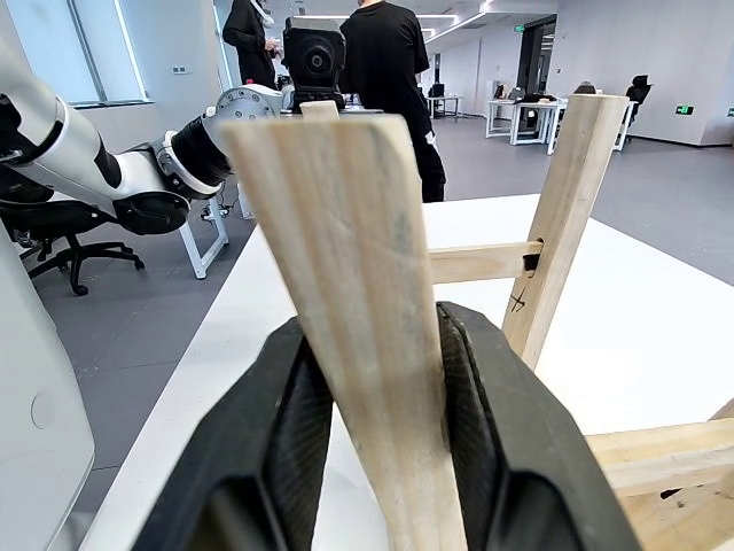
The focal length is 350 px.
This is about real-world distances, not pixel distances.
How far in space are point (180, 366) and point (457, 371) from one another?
0.39m

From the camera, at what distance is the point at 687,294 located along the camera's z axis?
0.44 meters

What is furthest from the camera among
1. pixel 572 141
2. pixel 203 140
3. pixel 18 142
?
pixel 203 140

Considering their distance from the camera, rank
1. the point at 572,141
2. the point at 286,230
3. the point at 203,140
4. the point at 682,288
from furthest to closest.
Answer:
the point at 682,288 > the point at 203,140 > the point at 572,141 > the point at 286,230

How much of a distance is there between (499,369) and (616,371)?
1.128 feet

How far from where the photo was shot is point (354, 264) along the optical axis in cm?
6.3

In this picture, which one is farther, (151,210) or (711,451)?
(151,210)

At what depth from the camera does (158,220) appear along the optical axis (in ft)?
1.25

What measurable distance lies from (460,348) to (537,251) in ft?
0.44

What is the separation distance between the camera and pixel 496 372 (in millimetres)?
63

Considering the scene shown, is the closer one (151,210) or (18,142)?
(18,142)

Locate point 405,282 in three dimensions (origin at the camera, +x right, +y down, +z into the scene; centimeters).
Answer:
(0.5, -0.2, 6.5)

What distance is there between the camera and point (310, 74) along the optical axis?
0.919 ft

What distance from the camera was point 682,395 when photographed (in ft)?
1.00

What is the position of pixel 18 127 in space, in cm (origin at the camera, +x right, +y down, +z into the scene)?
(-27.7, -12.5, 26.1)

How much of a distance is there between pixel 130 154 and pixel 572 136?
41.2 cm

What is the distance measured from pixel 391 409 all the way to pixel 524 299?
0.458 feet

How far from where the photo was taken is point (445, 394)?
76 mm

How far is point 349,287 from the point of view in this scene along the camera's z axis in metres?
0.06

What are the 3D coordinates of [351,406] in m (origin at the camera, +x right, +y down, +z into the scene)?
(-0.006, 0.024, 0.074)

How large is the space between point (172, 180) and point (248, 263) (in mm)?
241

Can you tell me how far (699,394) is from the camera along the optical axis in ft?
0.99
